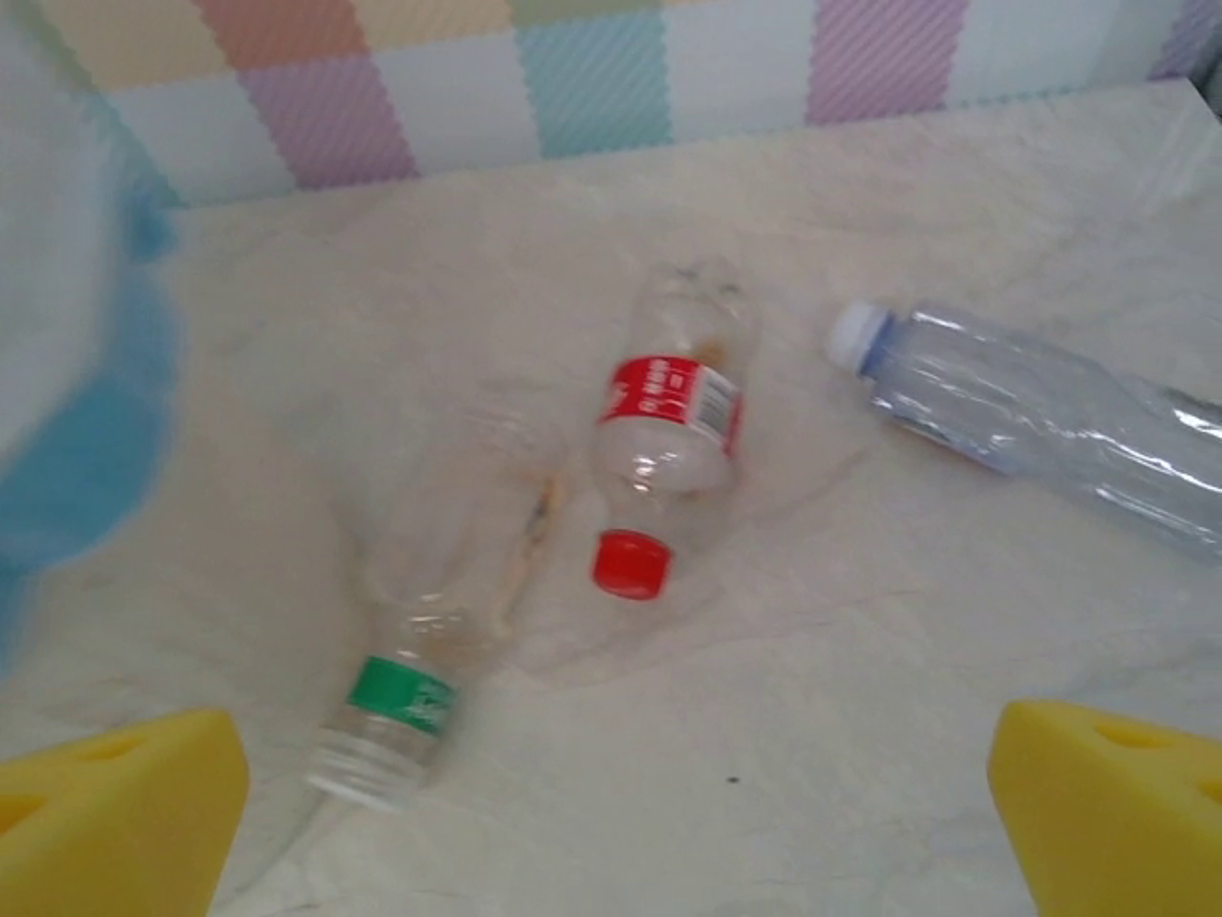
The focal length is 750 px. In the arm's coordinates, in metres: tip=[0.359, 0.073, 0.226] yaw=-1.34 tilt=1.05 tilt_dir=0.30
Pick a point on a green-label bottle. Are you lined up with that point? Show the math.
Green-label bottle: pixel (405, 688)
Spot straight below the gripper: (680, 881)
Error right in the image ~ -0.096 m
Error up in the image ~ 0.060 m
Image right, in the arm's axes = (cos(yaw), sin(yaw)) = (cos(-1.34), sin(-1.34)) = (0.229, -0.973)
Image up, in the arm's axes = (-sin(yaw), cos(yaw)) = (0.973, 0.229)
Move = error right * image right + error up * image up = -0.096 * (0.229, -0.973) + 0.060 * (0.973, 0.229) = (0.036, 0.107) m
New position = tip + move = (0.359, 0.073) + (0.036, 0.107) = (0.395, 0.180) m
Length of the move = sqrt(0.036**2 + 0.107**2) = 0.113 m
Lined up (within 0.02 m)? 0.113 >= 0.02, so no
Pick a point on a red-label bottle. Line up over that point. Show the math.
Red-label bottle: pixel (665, 430)
Spot straight below the gripper: (680, 881)
Error right in the image ~ 0.006 m
Error up in the image ~ 0.157 m
Image right, in the arm's axes = (cos(yaw), sin(yaw)) = (cos(-1.34), sin(-1.34)) = (0.229, -0.973)
Image up, in the arm's axes = (-sin(yaw), cos(yaw)) = (0.973, 0.229)
Move = error right * image right + error up * image up = 0.006 * (0.229, -0.973) + 0.157 * (0.973, 0.229) = (0.154, 0.030) m
New position = tip + move = (0.359, 0.073) + (0.154, 0.030) = (0.513, 0.103) m
Length of the move = sqrt(0.154**2 + 0.030**2) = 0.157 m
Lined up already (within 0.02 m)? 0.157 >= 0.02, so no
